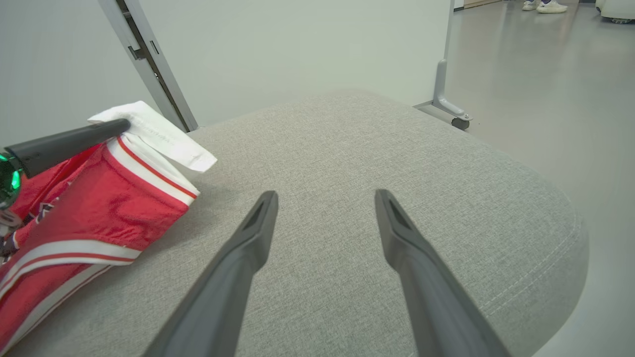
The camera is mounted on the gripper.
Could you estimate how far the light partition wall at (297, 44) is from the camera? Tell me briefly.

It's 774mm away.

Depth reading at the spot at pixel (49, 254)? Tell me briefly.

Maybe 172mm.

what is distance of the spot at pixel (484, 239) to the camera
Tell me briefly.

Depth: 210mm.

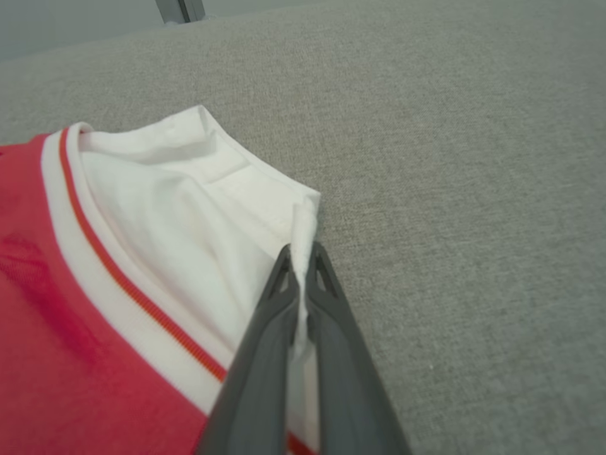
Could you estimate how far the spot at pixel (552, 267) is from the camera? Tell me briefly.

It's 107mm away.

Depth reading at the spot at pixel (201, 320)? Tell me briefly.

Maybe 91mm.

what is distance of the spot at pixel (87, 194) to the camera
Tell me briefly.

Depth: 109mm.

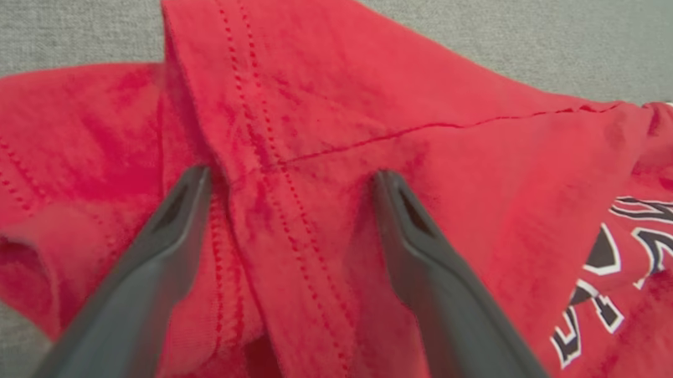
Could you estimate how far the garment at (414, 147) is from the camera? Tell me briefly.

It's 113mm away.

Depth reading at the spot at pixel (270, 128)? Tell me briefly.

Maybe 98mm.

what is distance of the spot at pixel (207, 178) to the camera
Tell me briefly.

Depth: 96mm.

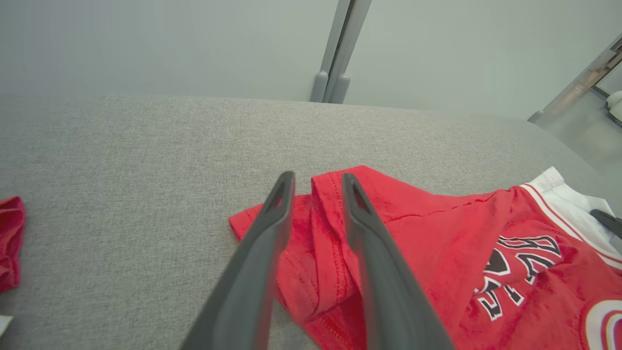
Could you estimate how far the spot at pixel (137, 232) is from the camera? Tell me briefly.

It's 163mm away.

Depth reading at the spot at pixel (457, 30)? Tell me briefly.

Maybe 667mm.

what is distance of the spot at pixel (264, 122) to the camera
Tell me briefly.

Depth: 281mm.

